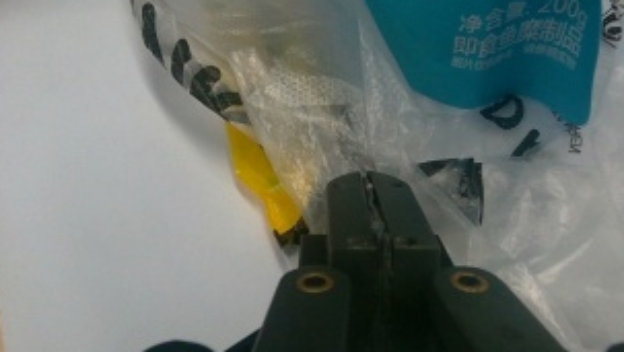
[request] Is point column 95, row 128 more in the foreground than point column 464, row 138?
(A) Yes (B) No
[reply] (B) No
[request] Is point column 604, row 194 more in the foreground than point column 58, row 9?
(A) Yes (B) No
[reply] (A) Yes
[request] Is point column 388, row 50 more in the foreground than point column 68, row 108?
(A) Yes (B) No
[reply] (A) Yes
